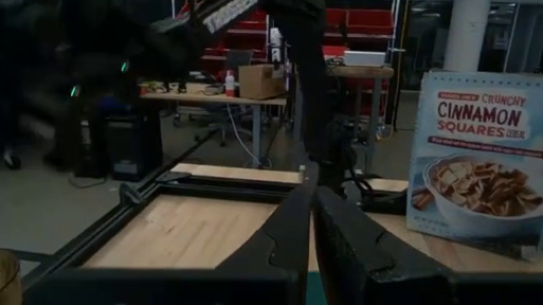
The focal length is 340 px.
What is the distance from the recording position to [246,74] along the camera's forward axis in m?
2.83

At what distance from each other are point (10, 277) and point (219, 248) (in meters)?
0.32

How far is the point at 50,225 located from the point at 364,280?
2738mm

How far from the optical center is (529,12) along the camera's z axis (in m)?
4.33

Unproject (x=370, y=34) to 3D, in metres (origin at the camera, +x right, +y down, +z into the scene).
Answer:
(1.309, -1.552, 4.417)

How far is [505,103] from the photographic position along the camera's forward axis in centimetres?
49.3

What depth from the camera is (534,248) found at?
1.735 ft

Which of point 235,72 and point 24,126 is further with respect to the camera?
point 235,72

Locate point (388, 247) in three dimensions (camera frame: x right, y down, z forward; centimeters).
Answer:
(2.3, 1.9, 6.7)

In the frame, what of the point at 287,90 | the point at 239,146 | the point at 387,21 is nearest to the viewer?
the point at 287,90

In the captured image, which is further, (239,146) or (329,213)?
(239,146)

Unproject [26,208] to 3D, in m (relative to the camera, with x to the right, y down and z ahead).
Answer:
(-1.758, 0.400, 2.520)

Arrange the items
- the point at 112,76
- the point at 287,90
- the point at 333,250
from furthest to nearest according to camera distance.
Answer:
the point at 287,90
the point at 112,76
the point at 333,250

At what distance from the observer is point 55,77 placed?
30.0 centimetres

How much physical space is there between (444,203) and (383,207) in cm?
12.9

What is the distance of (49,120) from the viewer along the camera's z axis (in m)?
0.25

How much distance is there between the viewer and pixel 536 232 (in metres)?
0.52

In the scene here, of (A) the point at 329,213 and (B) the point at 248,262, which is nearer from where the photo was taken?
(B) the point at 248,262

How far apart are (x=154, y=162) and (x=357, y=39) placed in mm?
2912

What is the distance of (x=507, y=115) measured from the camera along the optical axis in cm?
49.6

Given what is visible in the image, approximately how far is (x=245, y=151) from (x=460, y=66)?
3.27 meters

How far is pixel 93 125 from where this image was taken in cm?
296.4

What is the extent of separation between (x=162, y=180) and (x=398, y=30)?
449.6cm
